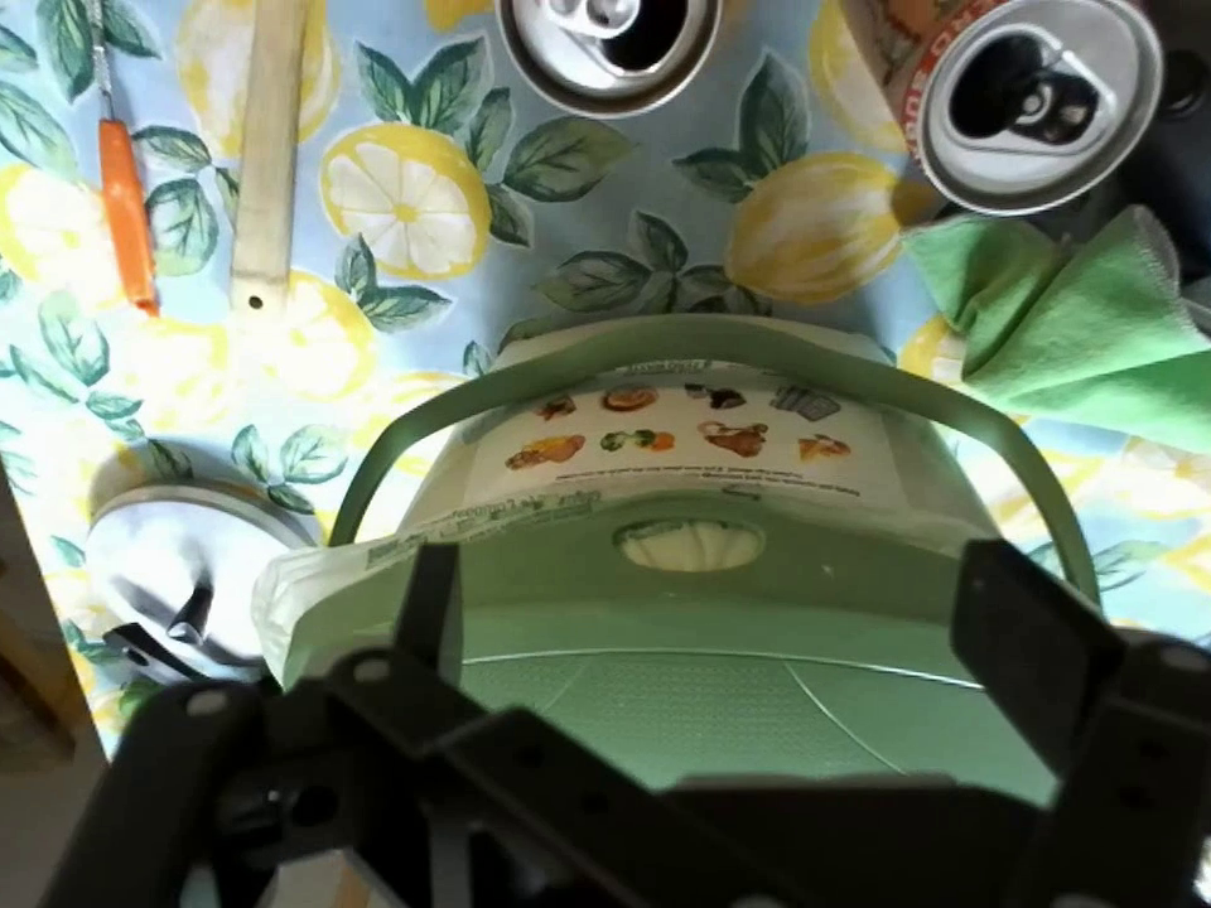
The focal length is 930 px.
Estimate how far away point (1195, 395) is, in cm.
40.8
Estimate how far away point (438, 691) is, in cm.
11.1
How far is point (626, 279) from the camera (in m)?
0.43
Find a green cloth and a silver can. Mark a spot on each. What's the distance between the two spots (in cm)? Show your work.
Green cloth: at (1093, 355), depth ≈ 37.7 cm
Silver can: at (611, 54), depth ≈ 22.7 cm
Offset across the image ≈ 21.5 cm
Depth offset = 37.7 − 22.7 = 15.0 cm
Straight-line distance = √(offset across the image² + depth offset²) = √(21.5² + 15.0²) = 26.2 cm
